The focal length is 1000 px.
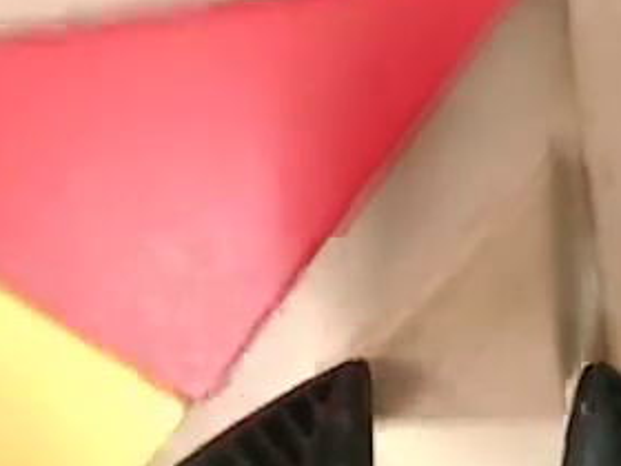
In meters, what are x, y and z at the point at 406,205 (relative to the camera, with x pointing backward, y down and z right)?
(-0.123, -0.003, 0.012)

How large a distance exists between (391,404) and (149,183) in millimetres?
43

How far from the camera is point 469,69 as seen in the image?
0.115 m

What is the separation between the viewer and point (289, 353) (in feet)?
0.438

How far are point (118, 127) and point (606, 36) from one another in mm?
58

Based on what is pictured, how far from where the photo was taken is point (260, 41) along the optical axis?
115 millimetres

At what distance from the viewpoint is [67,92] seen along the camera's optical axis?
0.122 metres

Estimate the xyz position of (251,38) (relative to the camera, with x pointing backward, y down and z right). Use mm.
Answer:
(-115, -22, -7)

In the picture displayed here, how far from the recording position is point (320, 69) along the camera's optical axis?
0.378 feet

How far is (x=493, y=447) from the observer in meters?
0.134

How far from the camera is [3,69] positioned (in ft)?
0.403

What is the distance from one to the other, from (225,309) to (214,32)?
35 millimetres

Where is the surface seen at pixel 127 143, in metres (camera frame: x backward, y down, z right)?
(-0.123, -0.011, -0.022)

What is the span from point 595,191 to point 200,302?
5.1 cm

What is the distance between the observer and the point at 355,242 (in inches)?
4.95

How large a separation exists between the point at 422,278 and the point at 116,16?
0.048 m

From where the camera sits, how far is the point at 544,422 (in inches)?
5.18
